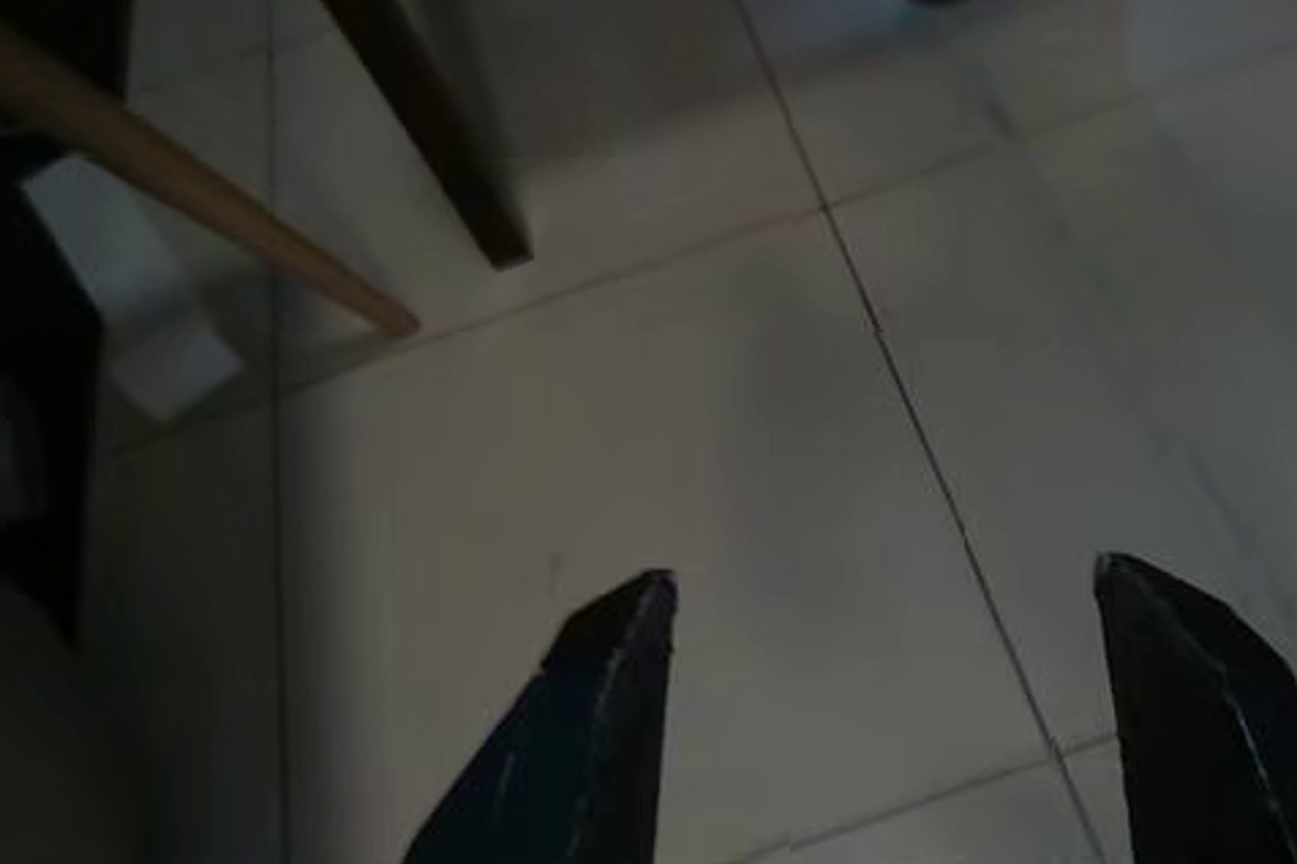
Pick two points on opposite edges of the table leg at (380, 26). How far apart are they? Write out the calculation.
Physical span ≈ 4.9 cm
Endpoints: (349, 46), (404, 11)
Span in pixels = √((404 - 349)² + (46 - 11)²) = 65 px
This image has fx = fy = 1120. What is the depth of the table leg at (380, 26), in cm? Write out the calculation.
Distance from the camera = focal length × physical span / span in pixels = 1120 × 4.9 / 65 = 84.4 cm
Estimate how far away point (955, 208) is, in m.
0.990
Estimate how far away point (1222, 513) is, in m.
0.812
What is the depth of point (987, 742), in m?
0.761
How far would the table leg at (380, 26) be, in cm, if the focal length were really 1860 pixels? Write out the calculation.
Distance from the camera = focal length × physical span / span in pixels = 1860 × 4.9 / 65 = 140.2 cm
